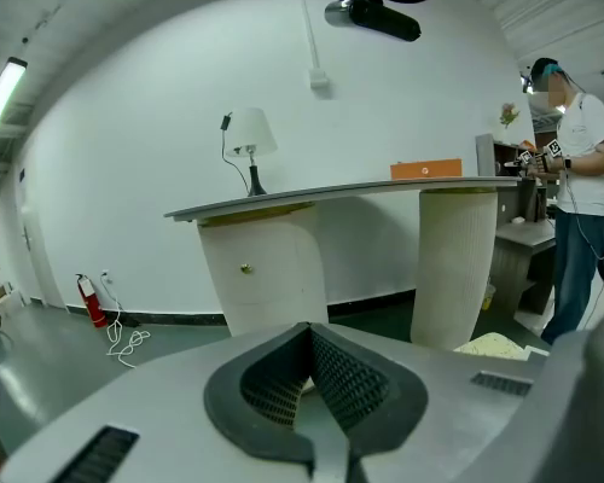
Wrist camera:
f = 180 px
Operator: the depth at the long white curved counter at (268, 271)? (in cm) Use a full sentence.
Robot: The camera depth at the long white curved counter at (268, 271) is 46 centimeters.
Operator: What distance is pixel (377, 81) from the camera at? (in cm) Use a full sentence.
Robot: The distance from the camera to pixel (377, 81) is 74 centimeters.
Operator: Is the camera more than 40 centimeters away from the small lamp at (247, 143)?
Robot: Yes.
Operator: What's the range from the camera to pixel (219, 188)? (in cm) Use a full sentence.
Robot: Pixel (219, 188) has a depth from the camera of 90 centimeters.
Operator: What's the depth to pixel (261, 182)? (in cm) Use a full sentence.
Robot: The image puts pixel (261, 182) at a depth of 90 centimeters.
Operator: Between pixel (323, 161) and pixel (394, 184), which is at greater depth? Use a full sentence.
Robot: Ranking pixel (323, 161) and pixel (394, 184) by depth, the farther comes out as pixel (323, 161).
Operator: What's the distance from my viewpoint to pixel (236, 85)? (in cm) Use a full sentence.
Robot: Pixel (236, 85) appears at a camera distance of 76 centimeters.
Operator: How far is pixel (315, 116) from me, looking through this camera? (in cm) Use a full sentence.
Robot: The camera sees pixel (315, 116) at a depth of 81 centimeters.
